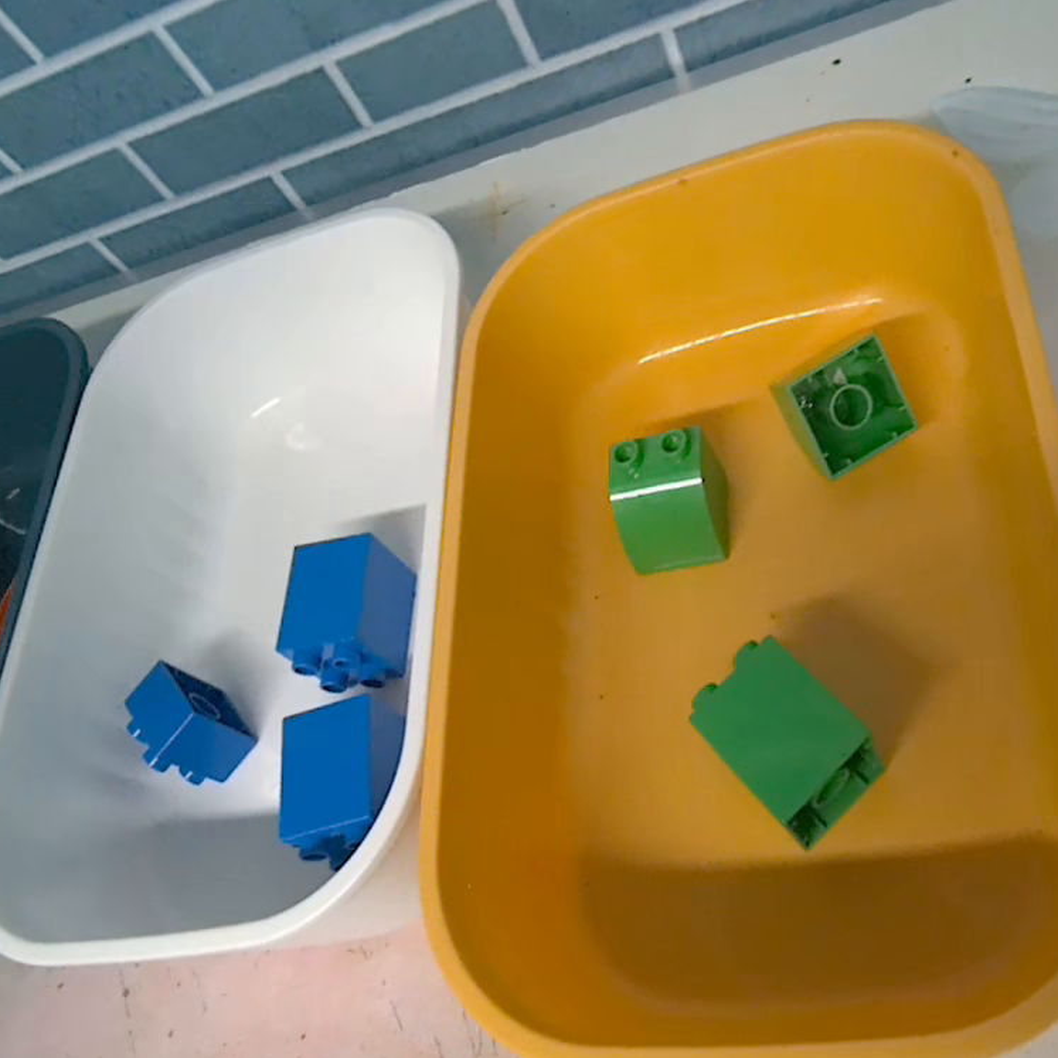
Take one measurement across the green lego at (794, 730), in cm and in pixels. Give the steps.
Real span ≈ 3.2 cm
Edges: (743, 782), (832, 693)
Span in the image = sqrt((832 - 743)^2 + (782 - 693)^2) = 126 px
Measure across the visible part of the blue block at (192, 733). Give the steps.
Real span ≈ 4.3 cm
Edges: (136, 688), (235, 768)
Span in the image = sqrt((235 - 136)^2 + (768 - 688)^2) = 127 px
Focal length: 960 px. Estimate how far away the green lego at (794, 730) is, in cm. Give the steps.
Distance = focal length * real span / span in the image = 960 * 3.2 / 126 = 24.4 cm
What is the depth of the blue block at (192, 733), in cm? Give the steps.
Distance = focal length * real span / span in the image = 960 * 4.3 / 127 = 32.5 cm
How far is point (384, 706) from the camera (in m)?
0.312
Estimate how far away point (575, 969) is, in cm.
26.7
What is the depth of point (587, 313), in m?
0.340
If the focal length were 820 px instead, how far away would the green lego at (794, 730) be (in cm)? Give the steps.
Distance = focal length * real span / span in the image = 820 * 3.2 / 126 = 20.8 cm
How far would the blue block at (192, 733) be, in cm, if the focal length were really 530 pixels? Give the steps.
Distance = focal length * real span / span in the image = 530 * 4.3 / 127 = 17.9 cm
